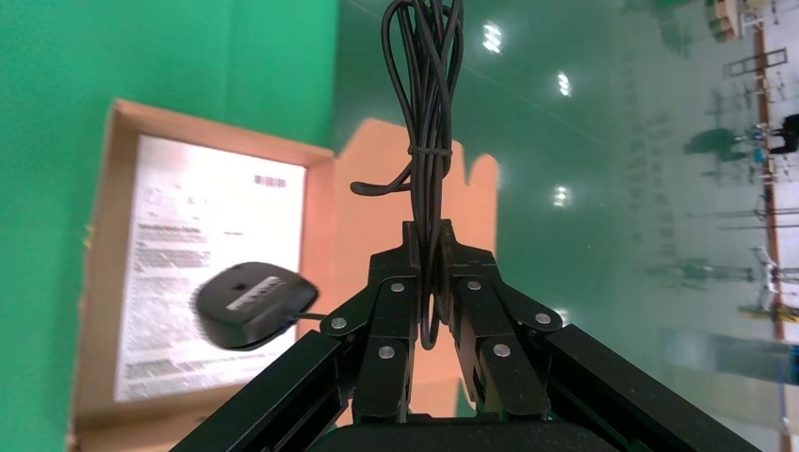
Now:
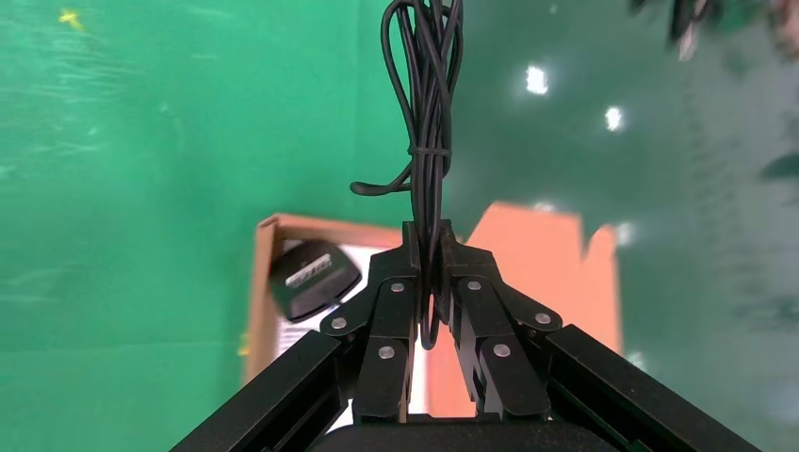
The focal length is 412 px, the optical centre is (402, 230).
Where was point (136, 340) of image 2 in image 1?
out of view
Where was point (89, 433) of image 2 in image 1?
out of view
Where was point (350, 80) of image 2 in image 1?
out of view
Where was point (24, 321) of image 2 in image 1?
out of view
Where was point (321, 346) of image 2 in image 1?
on the gripper
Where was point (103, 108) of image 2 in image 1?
out of view
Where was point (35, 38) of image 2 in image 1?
out of view
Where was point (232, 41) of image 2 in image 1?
out of view
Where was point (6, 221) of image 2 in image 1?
out of view
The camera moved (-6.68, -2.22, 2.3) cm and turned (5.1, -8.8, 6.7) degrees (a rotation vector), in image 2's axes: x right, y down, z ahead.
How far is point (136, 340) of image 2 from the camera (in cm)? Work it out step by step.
Same point in image 1: out of view, so can't triangulate
Depth by eye ≈ 26.5 cm
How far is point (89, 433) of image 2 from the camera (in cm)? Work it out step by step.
Same point in image 1: out of view, so can't triangulate
Depth by eye ≈ 24.4 cm
